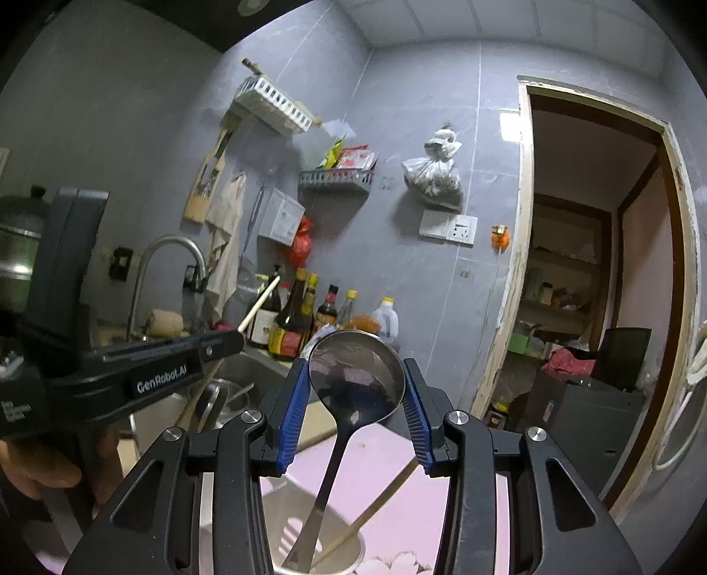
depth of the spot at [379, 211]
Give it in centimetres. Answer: It's 87.2 centimetres away.
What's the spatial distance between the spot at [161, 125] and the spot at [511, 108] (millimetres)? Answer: It's about 1103 millimetres.
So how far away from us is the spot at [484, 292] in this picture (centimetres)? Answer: 68.3 centimetres.
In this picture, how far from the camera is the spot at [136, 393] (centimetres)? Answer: Roughly 7.4 centimetres.
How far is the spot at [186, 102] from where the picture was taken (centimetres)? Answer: 49.1 centimetres, roughly.
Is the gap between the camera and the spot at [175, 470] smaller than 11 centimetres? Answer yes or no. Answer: Yes
